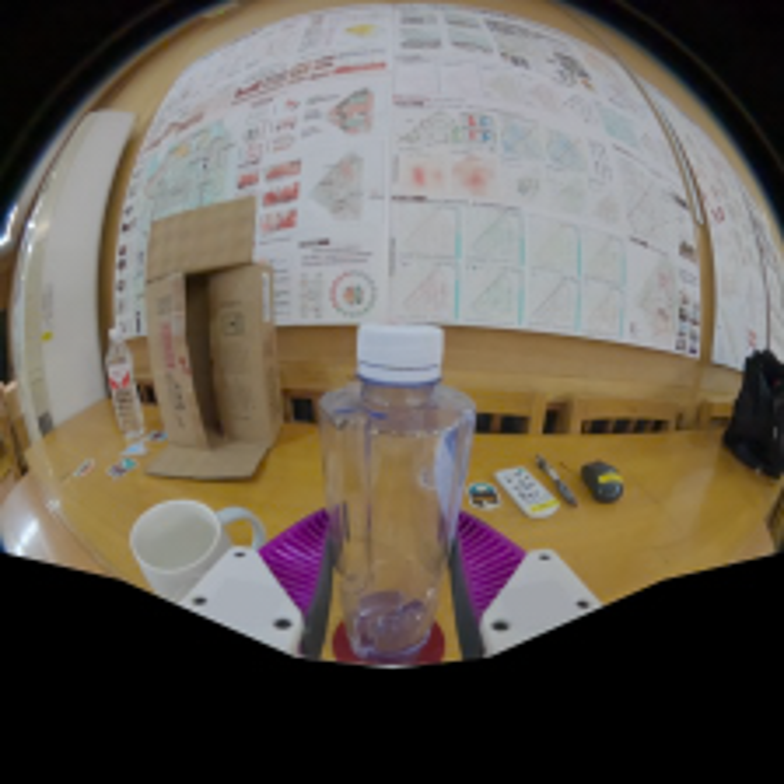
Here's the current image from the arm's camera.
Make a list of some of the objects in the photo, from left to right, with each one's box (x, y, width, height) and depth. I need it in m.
- white mug: [130, 500, 136, 102], 0.173 m
- cardboard box: [147, 196, 137, 284], 0.433 m
- sticker: [469, 483, 31, 25], 0.379 m
- white remote control: [497, 466, 63, 52], 0.372 m

